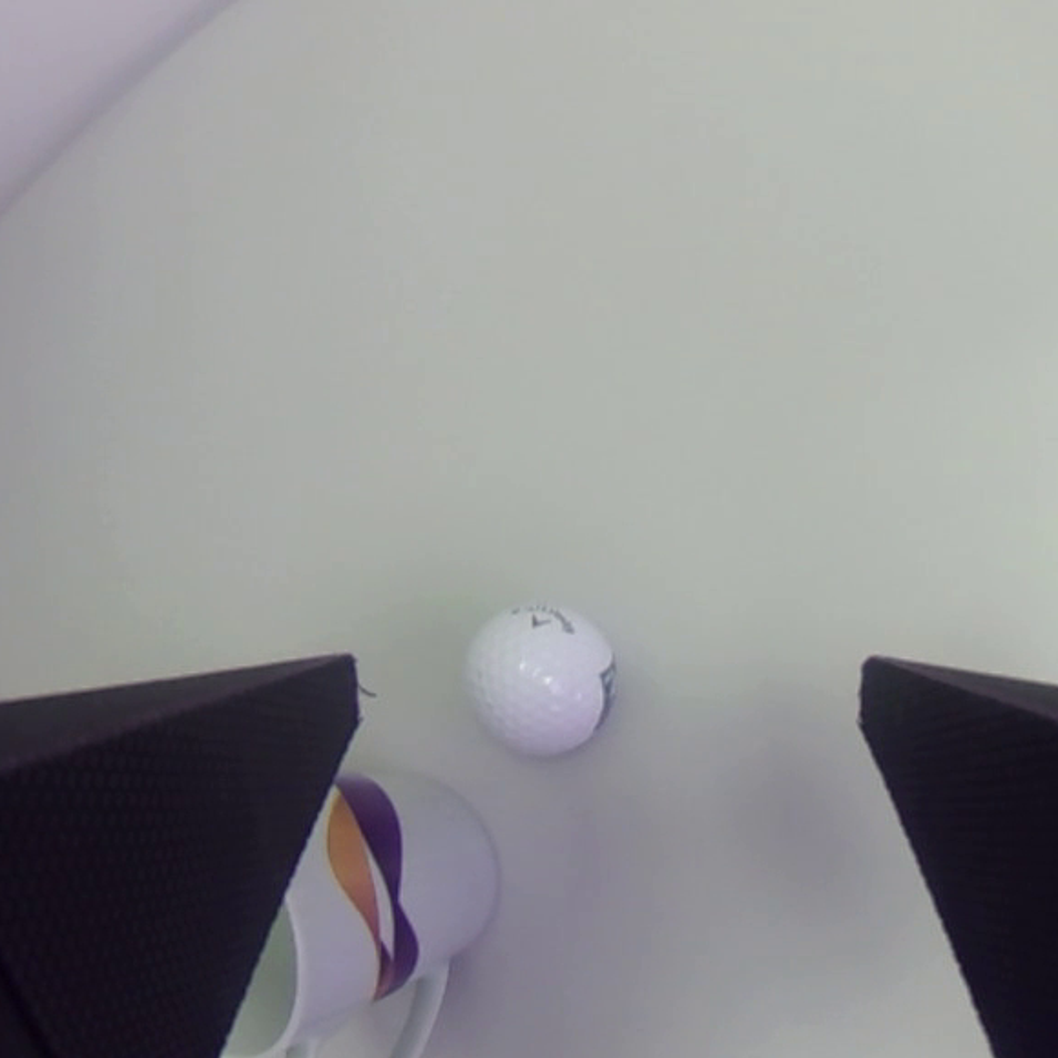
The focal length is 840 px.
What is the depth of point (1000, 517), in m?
0.210
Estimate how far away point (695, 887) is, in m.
0.218
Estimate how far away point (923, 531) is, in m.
0.218
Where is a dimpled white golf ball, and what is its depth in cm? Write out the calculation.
Pixel: (539, 683)
Edge pixels: (464, 681), (613, 681)
Size in the image = 613 − 464 = 149 px
Real size ≈ 4.1 cm
Depth = focal length × real size ÷ size in the image = 840 × 4.1 ÷ 149 = 23.1 cm
